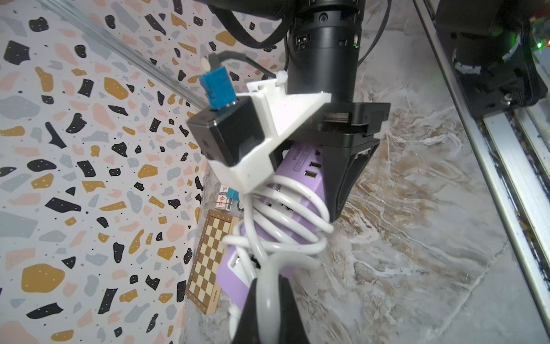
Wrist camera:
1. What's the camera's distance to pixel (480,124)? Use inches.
11.6
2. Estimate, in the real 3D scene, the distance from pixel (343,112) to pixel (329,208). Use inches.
2.9
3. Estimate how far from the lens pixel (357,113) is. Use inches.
4.9
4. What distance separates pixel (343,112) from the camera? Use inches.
5.1
